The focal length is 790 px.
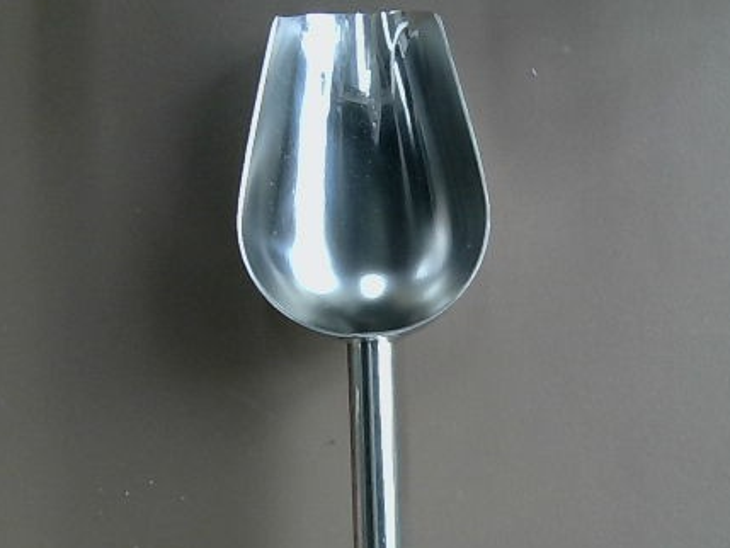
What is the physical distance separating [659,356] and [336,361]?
0.14 metres

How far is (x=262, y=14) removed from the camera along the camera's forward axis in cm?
35.6

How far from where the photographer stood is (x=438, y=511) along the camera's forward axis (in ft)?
1.09

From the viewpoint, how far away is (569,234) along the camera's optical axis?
1.110 feet

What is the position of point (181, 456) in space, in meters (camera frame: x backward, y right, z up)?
(-0.342, -0.079, -0.079)

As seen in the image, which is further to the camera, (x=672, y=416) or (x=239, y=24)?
(x=239, y=24)

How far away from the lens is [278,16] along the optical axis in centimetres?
33.0

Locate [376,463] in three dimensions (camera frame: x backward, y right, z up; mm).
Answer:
(-285, 4, -70)

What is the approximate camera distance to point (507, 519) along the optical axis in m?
0.33

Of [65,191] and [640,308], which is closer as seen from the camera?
[640,308]

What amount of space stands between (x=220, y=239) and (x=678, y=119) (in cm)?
20.6

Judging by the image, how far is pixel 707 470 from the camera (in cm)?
32.6

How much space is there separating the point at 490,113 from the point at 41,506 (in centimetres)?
25.8

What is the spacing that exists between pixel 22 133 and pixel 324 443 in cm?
18.7

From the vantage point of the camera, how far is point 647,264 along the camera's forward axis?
0.34 metres

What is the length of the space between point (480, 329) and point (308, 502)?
10.5 centimetres

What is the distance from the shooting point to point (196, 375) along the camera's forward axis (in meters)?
0.34

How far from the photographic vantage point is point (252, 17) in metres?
0.36

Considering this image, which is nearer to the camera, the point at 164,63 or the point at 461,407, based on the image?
the point at 461,407

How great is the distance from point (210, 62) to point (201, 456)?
0.17 metres

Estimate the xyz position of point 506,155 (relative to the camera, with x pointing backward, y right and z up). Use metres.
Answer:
(-0.343, 0.062, 0.052)
